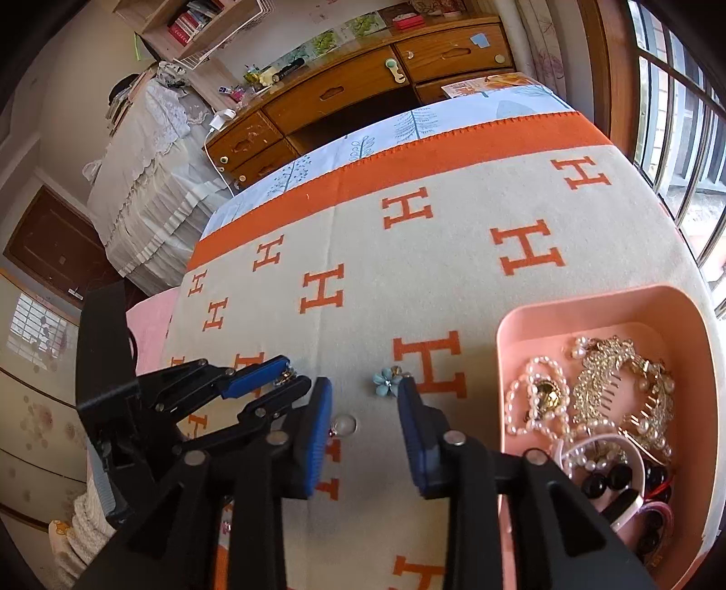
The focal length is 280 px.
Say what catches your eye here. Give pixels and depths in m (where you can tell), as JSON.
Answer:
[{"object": "wooden dresser", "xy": [363, 91], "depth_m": 0.676}, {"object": "pink box", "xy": [513, 327], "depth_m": 0.126}, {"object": "blue flower clip", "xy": [386, 380], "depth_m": 0.181}, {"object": "white covered bed", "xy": [150, 182], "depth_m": 0.949}, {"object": "ring", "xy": [343, 425]}]

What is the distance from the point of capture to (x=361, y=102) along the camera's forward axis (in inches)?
28.73

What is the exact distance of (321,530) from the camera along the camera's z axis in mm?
152

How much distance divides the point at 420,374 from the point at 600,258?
0.15 metres

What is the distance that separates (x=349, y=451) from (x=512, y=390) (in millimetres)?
112

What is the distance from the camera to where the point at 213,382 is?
0.18m

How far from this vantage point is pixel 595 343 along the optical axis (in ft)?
0.39

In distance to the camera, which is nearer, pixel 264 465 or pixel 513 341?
pixel 264 465

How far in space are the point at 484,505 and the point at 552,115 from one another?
37.2 cm

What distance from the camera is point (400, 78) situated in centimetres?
61.7

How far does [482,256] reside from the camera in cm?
18.7

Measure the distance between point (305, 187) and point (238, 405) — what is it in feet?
0.94

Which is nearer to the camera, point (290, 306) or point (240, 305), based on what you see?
point (290, 306)

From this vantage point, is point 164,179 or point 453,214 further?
point 164,179

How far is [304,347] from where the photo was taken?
8.99 inches

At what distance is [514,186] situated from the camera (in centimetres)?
19.6

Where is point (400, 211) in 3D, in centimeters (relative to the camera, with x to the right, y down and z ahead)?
(3.4, -9.4, 24.4)

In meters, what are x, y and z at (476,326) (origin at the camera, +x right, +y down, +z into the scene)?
(0.072, 0.009, 0.169)
